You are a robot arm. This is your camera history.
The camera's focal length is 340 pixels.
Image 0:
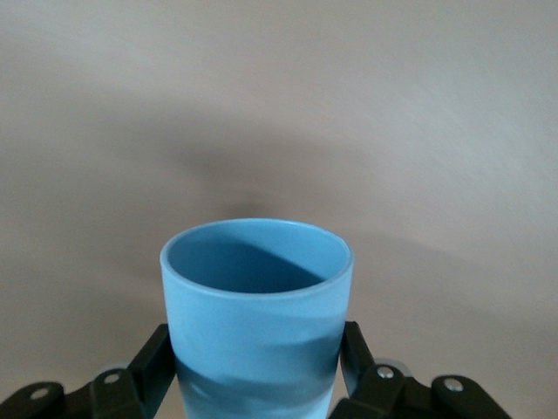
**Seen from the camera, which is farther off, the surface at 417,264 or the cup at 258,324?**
the surface at 417,264

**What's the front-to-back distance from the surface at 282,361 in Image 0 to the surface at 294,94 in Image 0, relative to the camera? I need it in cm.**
12.2 cm

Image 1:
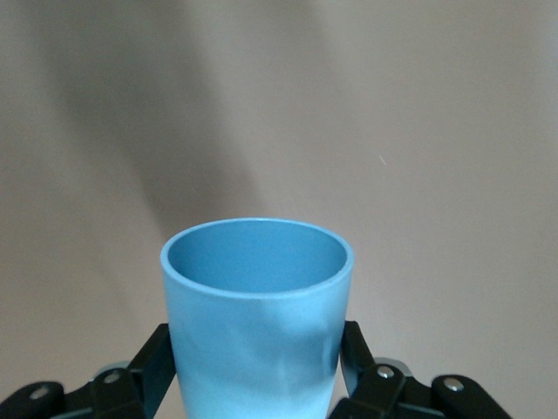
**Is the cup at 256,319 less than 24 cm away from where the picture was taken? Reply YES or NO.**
YES

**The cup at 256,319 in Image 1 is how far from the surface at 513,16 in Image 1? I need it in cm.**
39.9 cm

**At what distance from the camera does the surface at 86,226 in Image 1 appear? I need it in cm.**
31.3 cm

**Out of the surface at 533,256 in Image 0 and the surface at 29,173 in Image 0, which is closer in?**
the surface at 533,256 in Image 0

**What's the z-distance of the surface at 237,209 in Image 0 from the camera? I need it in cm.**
26.3 cm

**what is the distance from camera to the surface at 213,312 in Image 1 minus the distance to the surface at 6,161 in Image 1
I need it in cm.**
-19.4 cm

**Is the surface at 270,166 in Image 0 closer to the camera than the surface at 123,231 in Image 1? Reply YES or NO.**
YES

